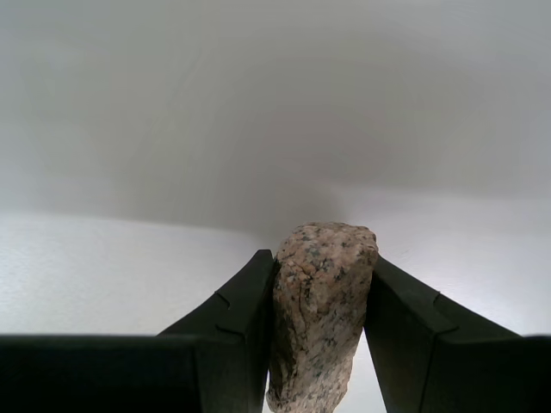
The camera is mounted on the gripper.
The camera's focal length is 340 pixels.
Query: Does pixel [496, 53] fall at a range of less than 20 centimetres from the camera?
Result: yes
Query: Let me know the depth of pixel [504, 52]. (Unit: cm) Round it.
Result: 11
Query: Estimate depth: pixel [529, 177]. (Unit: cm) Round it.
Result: 13
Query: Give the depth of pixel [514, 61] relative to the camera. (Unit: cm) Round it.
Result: 12
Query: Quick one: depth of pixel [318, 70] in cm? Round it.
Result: 11
